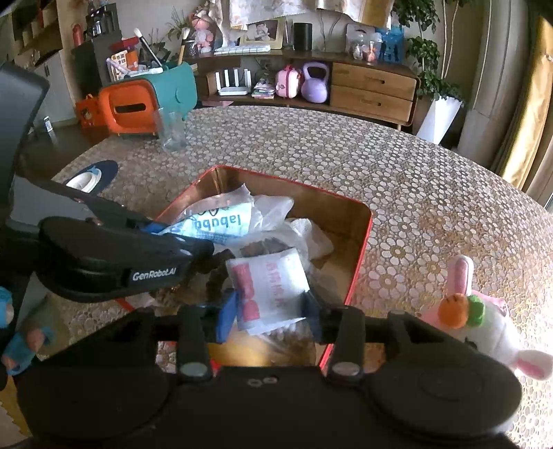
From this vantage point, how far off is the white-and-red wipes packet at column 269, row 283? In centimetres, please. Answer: 14.5 centimeters.
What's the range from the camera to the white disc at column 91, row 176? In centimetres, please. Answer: 38.7 centimeters.
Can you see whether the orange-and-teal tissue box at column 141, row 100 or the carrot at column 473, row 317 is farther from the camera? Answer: The orange-and-teal tissue box.
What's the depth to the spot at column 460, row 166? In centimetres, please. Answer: 40.9 centimeters.
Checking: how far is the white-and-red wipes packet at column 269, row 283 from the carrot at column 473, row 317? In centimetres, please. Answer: 13.8 centimeters.
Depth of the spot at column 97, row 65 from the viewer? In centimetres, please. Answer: 155.8 centimeters.
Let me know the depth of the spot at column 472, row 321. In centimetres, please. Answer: 12.4 centimeters.
